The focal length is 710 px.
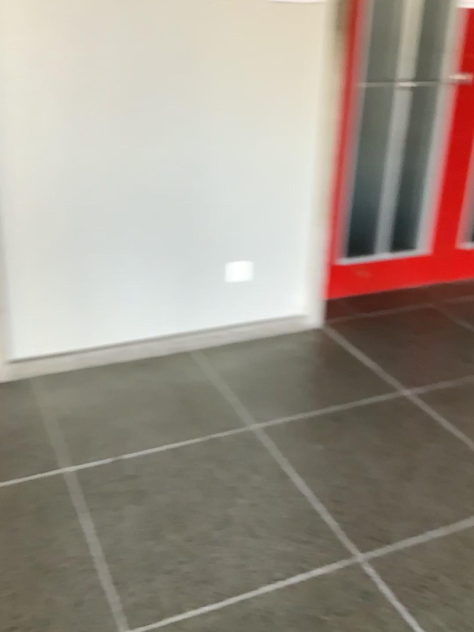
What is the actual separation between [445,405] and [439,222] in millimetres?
1316

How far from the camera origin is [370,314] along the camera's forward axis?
352cm

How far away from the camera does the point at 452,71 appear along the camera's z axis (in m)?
3.40

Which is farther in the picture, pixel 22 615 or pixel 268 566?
pixel 268 566

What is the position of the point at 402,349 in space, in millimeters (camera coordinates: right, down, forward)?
(751, 153, 3196)

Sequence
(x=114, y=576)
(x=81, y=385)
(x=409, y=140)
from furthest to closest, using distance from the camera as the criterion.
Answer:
1. (x=409, y=140)
2. (x=81, y=385)
3. (x=114, y=576)

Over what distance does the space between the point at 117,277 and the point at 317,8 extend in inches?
52.1

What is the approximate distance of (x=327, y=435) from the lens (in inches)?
100

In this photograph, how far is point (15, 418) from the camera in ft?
8.40

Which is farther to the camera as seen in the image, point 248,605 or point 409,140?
point 409,140

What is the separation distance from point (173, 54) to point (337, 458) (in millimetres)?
1572

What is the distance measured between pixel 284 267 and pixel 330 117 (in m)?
0.68

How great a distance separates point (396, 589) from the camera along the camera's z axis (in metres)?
1.90

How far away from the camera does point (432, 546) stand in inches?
80.7

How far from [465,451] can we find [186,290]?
129cm

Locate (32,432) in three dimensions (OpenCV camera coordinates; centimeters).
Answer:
(-72, 40, 249)

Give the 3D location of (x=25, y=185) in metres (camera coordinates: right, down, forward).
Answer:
(-0.77, -0.48, 2.57)

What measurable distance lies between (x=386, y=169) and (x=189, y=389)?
1544mm

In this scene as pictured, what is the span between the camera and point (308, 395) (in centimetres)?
279

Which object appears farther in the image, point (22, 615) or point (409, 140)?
point (409, 140)

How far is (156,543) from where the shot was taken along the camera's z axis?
6.63ft

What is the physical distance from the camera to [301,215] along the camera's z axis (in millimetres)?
3083

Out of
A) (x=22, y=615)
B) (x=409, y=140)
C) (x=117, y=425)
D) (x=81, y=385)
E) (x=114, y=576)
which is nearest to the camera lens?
(x=22, y=615)
